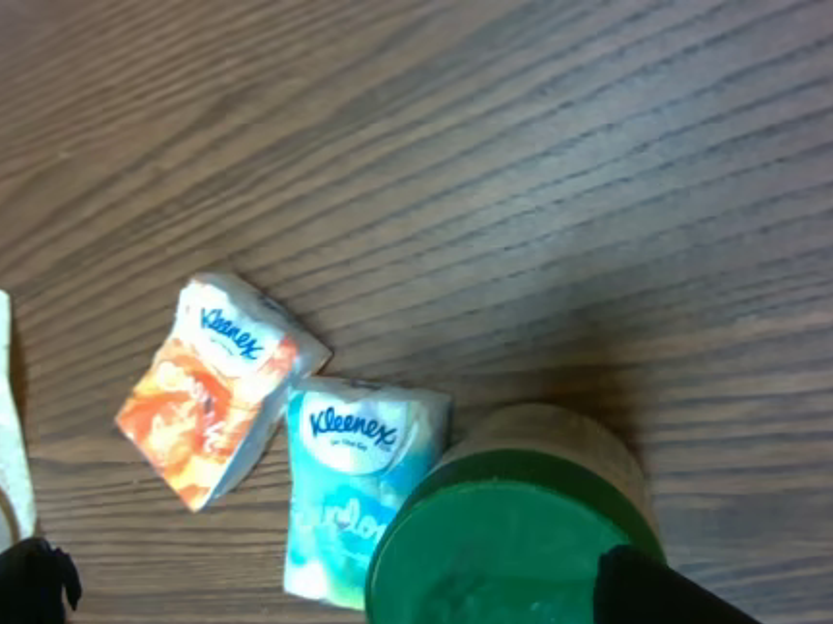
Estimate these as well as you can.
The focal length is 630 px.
In the camera's frame, what displacement brings the orange pack seen at (205, 402) to where the green lid seen at (501, 532) is? Give left/right, up/down and forward/back.
Answer: right: 8.2 cm, down: 1.9 cm, back: 8.9 cm
From the camera's point of view, does the green lid need to move closer or farther to get to the teal tissue pack seen at (370, 425)?
Answer: farther
Which way in the image, up or down, should the robot move the teal tissue pack seen at (370, 425) to put it at the green lid?
Answer: down
Which way, left or right, should the green lid be dragged across the image to reach the teal tissue pack seen at (370, 425)?
Answer: left
